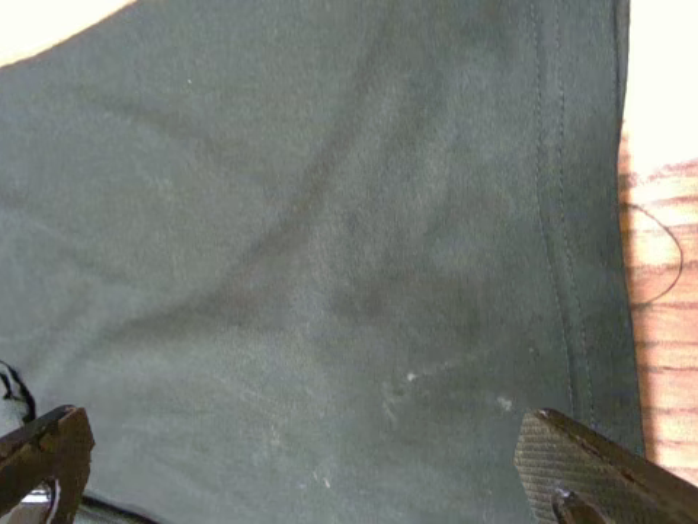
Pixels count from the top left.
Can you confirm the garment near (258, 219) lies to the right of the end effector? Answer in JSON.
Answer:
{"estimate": false}
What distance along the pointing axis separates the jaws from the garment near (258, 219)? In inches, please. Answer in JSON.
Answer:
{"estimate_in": 4.9}
